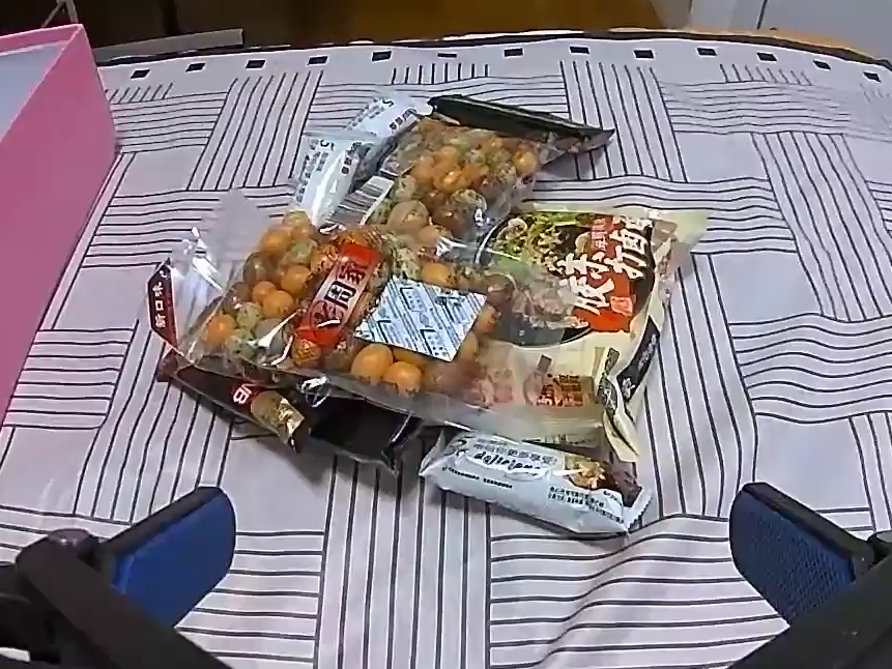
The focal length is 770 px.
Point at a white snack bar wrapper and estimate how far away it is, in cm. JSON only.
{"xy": [569, 490], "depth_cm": 31.7}
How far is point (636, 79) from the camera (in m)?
0.58
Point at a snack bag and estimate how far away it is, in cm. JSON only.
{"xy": [614, 257], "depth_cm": 37.7}
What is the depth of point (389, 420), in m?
0.33
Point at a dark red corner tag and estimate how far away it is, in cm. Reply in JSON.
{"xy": [160, 294], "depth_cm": 35.6}
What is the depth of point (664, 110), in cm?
55.1
